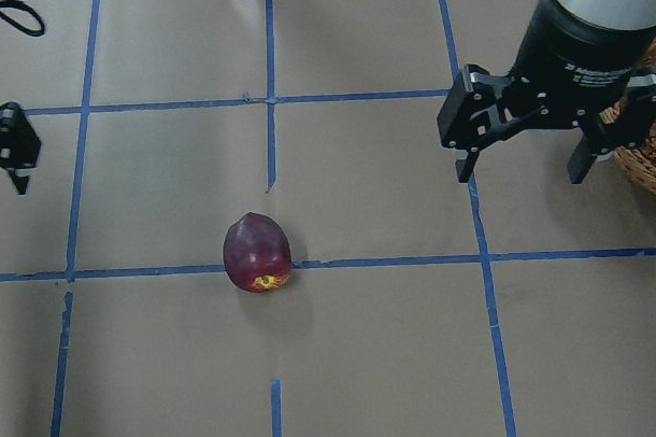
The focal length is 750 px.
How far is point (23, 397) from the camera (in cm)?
83.3
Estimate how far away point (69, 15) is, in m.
1.062
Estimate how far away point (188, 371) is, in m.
0.835
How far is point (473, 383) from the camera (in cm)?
81.4
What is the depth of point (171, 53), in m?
1.030
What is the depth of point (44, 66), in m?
1.033
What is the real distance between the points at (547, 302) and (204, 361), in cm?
39.1
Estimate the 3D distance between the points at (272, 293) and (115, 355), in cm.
19.2
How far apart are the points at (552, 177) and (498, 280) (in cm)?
15.6
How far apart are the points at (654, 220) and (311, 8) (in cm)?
52.2
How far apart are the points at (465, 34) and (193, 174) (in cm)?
41.4
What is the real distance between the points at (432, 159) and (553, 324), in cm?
24.9
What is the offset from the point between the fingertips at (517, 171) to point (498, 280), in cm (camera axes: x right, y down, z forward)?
6.6, 8.9, 25.3
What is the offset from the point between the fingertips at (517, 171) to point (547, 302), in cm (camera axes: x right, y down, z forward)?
11.6, 11.4, 23.6
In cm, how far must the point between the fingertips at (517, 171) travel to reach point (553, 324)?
28.9
